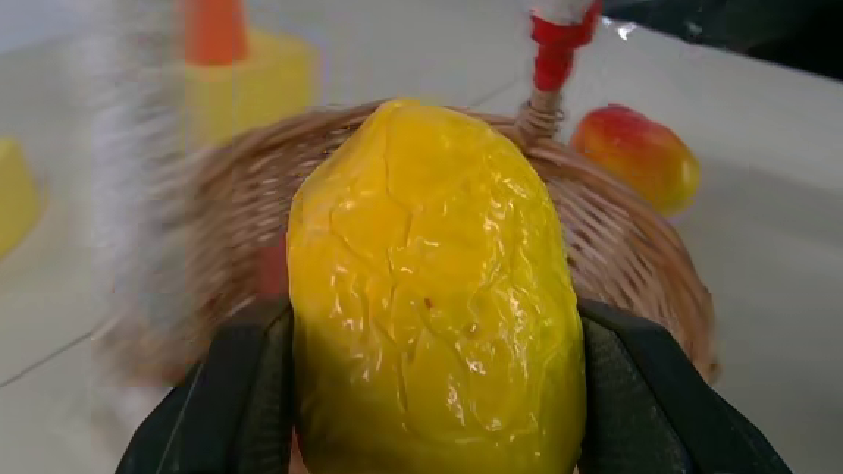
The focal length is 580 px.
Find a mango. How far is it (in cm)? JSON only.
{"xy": [636, 154], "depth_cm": 36.1}
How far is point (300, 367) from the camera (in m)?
0.09
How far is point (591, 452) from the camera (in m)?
0.08
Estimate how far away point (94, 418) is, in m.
0.26
